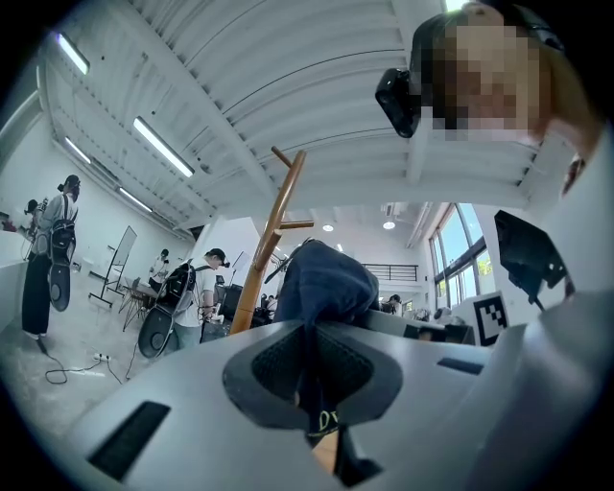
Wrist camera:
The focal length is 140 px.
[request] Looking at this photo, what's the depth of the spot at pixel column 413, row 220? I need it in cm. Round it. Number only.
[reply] 511
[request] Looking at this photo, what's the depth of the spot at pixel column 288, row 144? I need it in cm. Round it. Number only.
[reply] 156
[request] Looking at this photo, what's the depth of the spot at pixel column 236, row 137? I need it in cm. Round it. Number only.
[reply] 145
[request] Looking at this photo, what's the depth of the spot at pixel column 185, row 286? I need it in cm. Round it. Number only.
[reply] 105
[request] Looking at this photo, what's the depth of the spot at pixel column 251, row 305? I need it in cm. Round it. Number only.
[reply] 25
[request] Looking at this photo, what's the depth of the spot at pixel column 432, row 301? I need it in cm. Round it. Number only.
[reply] 441
